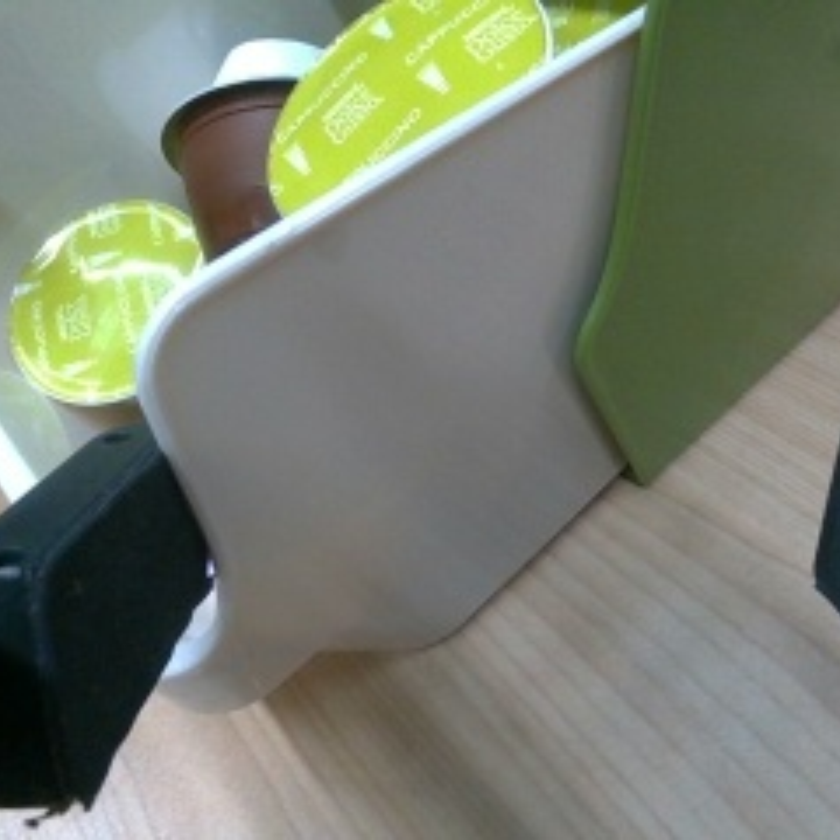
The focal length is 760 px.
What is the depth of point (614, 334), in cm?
13.3
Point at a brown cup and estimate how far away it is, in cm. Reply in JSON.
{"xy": [218, 131], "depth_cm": 17.0}
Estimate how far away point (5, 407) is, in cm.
17.7
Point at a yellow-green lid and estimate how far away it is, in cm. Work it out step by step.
Location: (110, 264)
Edges: (48, 394), (141, 202)
Apparent span = sqrt((141 - 48)**2 + (394 - 202)**2) = 213 px
Actual span ~ 5.1 cm
Depth = focal length * actual span / apparent span = 760 * 5.1 / 213 = 18.2 cm
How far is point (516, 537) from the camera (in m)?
0.16
